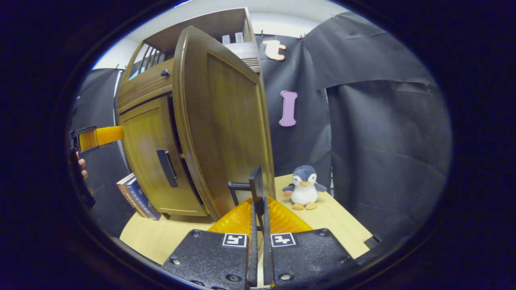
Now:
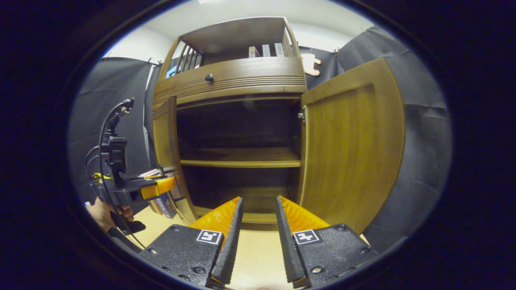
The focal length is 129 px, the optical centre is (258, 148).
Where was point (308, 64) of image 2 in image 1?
[273, 49]
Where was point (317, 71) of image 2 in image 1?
[282, 56]
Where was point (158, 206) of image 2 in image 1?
[142, 209]
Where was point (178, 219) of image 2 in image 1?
[165, 220]
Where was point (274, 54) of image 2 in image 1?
[233, 42]
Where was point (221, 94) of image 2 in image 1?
[176, 86]
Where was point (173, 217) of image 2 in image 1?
[158, 219]
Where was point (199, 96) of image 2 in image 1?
[157, 91]
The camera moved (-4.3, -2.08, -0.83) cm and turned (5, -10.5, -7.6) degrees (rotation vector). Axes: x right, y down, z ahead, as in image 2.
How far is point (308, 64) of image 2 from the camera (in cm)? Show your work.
Same point in image 1: (273, 49)
Lens distortion: too large to triangulate
Estimated depth ≈ 85.0 cm
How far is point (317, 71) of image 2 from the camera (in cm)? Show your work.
Same point in image 1: (282, 56)
Lens distortion: too large to triangulate
Estimated depth ≈ 85.6 cm
